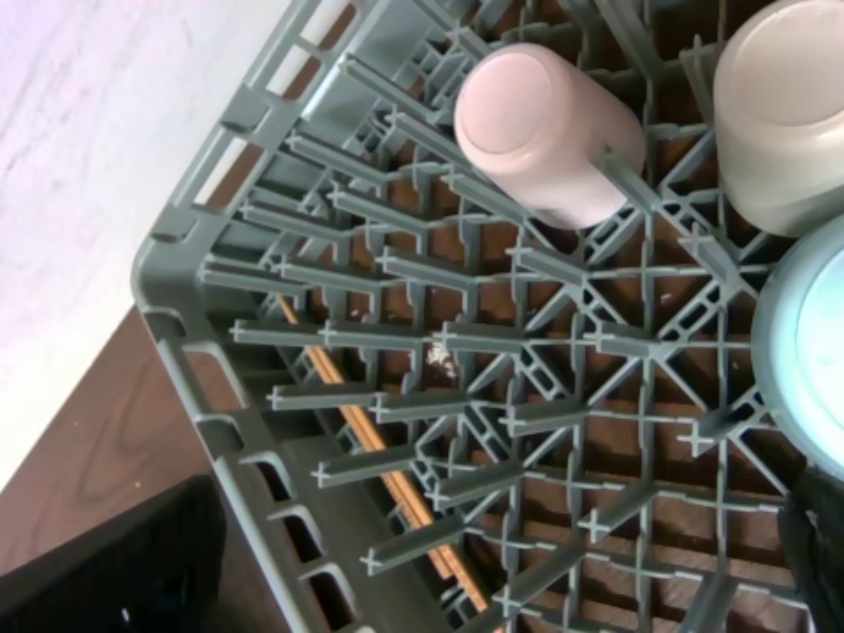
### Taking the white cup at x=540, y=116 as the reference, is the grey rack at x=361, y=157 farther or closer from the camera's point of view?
Farther

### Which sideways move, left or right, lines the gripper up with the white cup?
Right

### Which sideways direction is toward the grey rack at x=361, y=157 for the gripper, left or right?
Left

